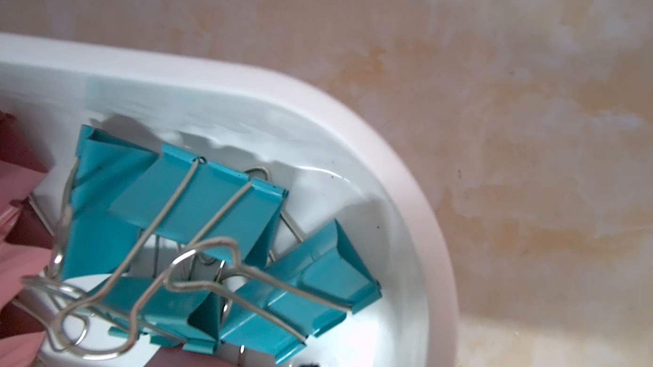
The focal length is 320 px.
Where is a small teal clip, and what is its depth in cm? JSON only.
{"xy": [115, 161], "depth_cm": 13.2}
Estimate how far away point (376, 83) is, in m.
0.13
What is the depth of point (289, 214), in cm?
13.6
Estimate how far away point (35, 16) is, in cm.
14.9
